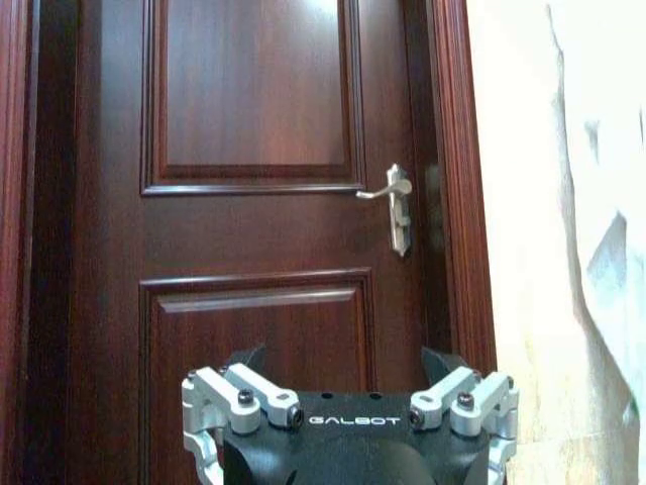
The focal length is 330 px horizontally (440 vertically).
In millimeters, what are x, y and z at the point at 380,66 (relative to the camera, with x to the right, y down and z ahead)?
(115, -302, 730)

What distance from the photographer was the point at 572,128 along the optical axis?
0.691 metres

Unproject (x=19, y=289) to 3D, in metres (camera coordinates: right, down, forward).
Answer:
(-0.449, 0.047, 0.470)

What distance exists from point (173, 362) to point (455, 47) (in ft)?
2.290

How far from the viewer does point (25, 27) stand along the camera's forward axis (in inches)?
19.80

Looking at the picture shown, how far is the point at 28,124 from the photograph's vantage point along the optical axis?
49.5cm

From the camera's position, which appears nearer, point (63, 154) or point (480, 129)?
point (63, 154)

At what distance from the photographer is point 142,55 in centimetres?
64.3

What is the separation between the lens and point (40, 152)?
50.9 cm

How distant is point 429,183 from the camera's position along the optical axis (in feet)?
2.179

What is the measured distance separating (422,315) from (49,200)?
2.254 ft

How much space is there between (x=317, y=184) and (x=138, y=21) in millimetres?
432

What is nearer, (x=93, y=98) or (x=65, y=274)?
(x=65, y=274)

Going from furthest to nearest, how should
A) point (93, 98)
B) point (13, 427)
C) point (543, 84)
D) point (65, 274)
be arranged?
point (543, 84)
point (93, 98)
point (65, 274)
point (13, 427)

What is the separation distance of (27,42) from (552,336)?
0.981 m

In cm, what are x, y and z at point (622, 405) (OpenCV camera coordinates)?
(57.3, 23.4, 63.7)

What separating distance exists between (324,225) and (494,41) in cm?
45.3

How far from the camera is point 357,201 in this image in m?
0.689

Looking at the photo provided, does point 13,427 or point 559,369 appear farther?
point 559,369

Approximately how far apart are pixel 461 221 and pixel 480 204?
45mm

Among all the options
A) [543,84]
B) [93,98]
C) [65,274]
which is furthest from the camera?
[543,84]

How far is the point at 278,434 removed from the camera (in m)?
0.121

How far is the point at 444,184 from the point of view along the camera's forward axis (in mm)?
619
